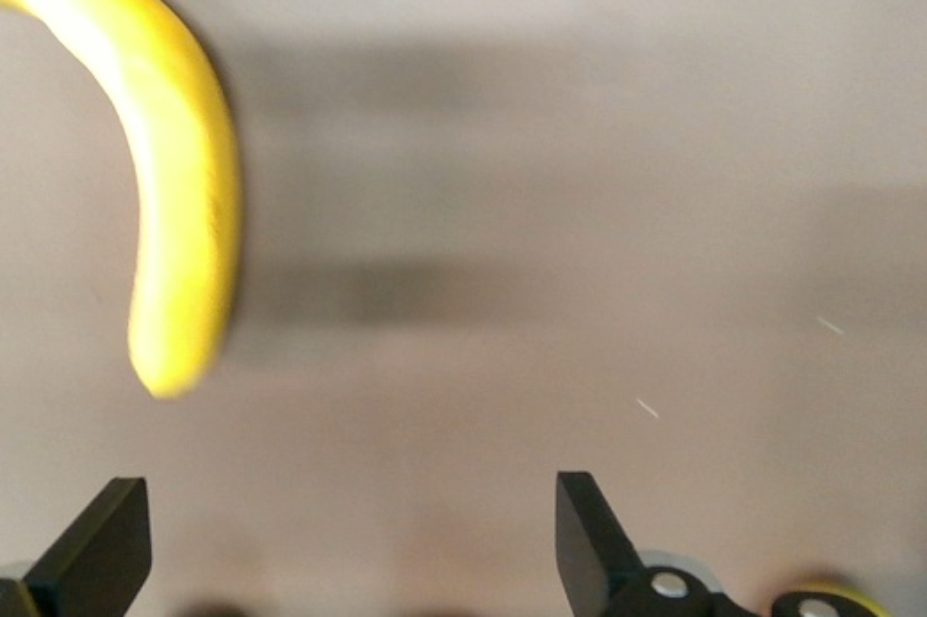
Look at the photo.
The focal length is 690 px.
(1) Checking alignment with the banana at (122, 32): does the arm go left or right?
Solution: Relative to the end effector, the banana at (122, 32) falls on the left.
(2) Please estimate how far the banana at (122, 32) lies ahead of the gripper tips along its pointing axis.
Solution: Projected onto the approach axis, the distance from the fingertips to the banana at (122, 32) comes to 101 millimetres.
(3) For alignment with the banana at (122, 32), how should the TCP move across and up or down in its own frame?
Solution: To center the banana at (122, 32) on the tool axis, the gripper moves 92 millimetres left and 126 millimetres up.
